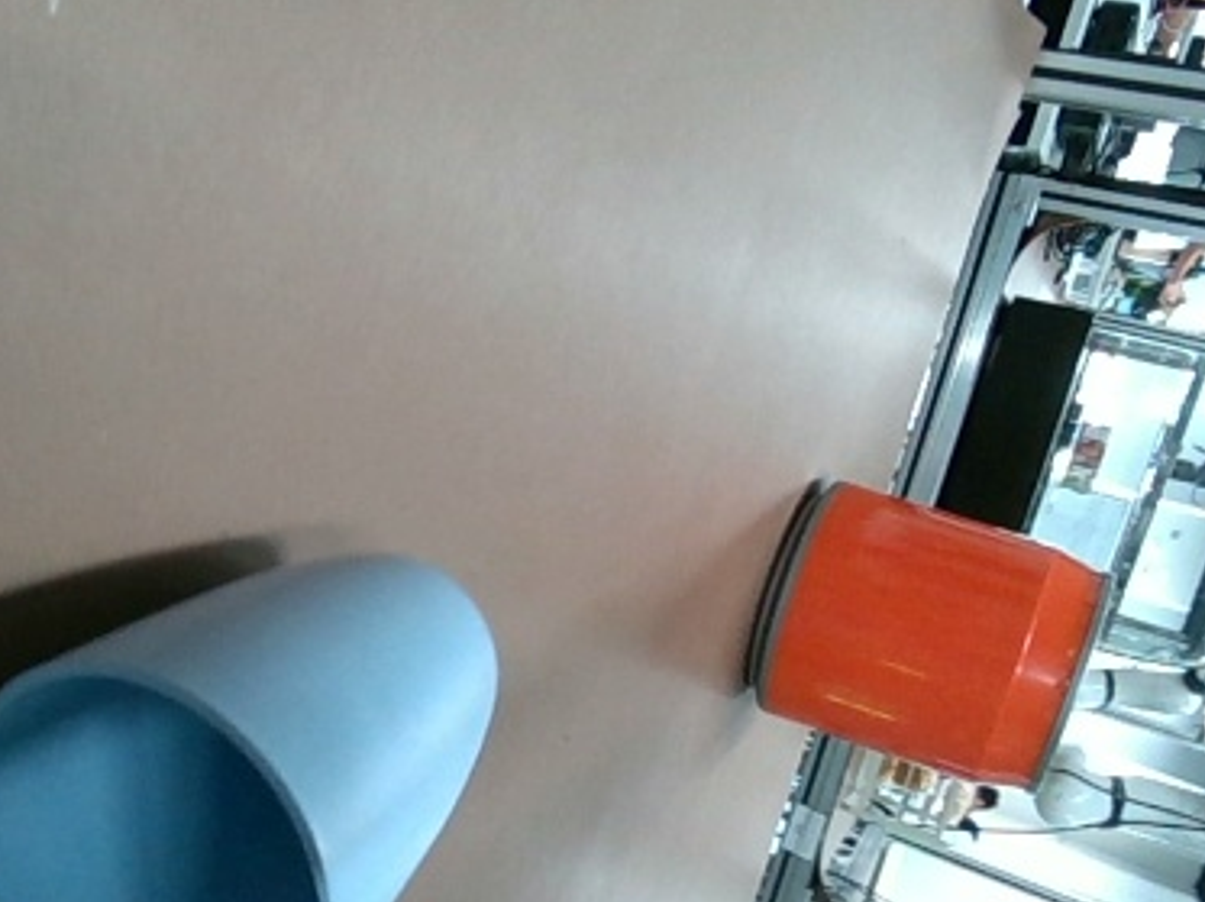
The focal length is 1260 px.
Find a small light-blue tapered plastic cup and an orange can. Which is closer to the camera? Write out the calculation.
Small light-blue tapered plastic cup: pixel (201, 803), depth ≈ 26.7 cm
Orange can: pixel (928, 635), depth ≈ 83.1 cm
Compare the depths: 26.7 < 83.1
Answer: small light-blue tapered plastic cup
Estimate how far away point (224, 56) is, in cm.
23.0
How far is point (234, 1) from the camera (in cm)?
22.8
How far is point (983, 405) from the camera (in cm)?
188.6
